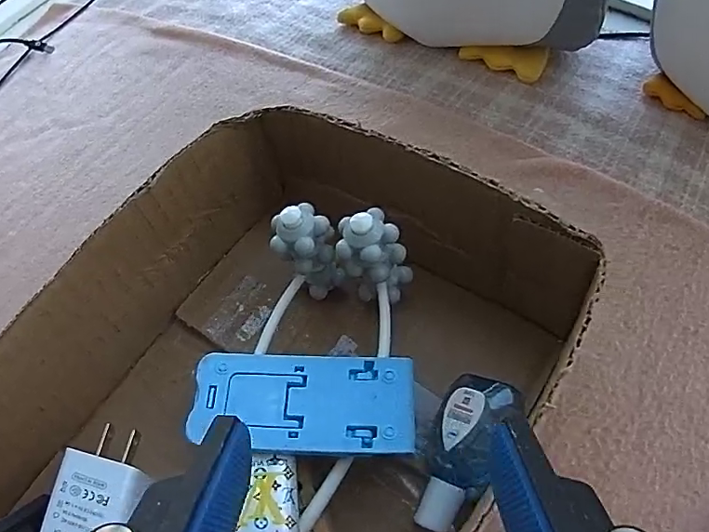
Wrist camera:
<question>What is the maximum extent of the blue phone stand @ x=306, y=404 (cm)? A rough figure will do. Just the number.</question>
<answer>8</answer>
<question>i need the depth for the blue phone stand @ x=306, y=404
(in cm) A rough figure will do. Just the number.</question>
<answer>19</answer>
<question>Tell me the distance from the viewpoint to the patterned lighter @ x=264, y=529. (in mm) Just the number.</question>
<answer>169</answer>
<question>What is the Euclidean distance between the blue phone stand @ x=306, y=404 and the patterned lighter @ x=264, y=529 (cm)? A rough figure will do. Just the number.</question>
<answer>5</answer>
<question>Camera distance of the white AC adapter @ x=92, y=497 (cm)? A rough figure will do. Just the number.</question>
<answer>18</answer>
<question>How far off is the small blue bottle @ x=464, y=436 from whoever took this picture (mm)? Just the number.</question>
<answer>185</answer>
